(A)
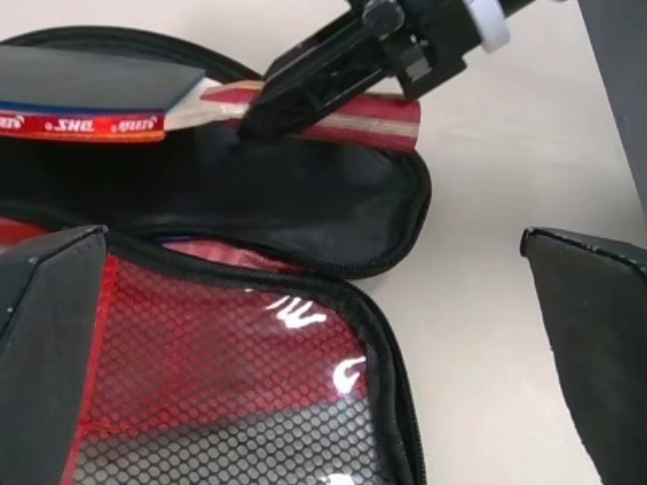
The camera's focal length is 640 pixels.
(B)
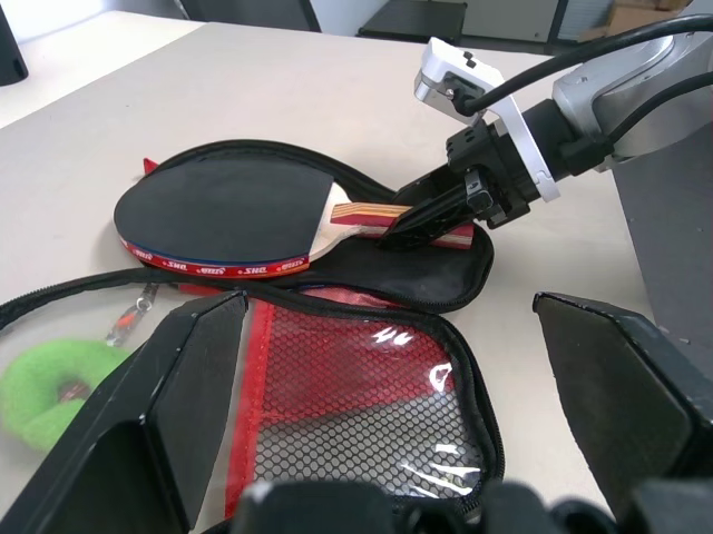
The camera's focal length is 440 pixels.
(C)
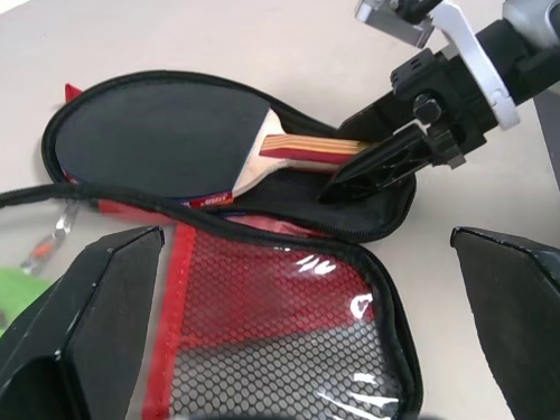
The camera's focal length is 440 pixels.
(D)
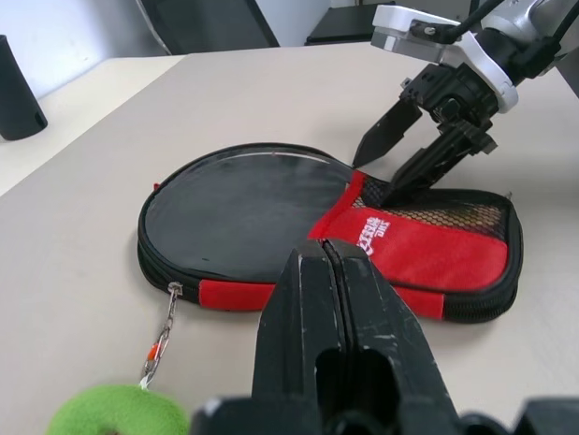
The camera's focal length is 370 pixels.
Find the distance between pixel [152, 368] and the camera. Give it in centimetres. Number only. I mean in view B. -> 6.5
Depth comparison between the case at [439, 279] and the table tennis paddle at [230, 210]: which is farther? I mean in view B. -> table tennis paddle
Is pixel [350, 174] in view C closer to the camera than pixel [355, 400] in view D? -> no
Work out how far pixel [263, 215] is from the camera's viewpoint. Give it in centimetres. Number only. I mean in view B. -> 32.6
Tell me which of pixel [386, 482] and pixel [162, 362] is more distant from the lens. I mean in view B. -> pixel [386, 482]
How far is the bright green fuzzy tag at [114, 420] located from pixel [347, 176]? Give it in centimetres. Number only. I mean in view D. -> 23.3
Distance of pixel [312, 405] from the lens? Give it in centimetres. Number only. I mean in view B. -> 21.5
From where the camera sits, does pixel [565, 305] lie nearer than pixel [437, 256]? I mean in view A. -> yes
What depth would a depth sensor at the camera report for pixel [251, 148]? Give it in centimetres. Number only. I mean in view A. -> 31.4
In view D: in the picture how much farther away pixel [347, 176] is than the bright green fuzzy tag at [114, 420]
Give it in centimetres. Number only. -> 12.9
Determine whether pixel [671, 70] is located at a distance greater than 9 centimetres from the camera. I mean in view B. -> yes
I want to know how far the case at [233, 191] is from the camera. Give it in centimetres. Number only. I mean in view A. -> 29.3
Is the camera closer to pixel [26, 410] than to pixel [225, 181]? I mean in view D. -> yes
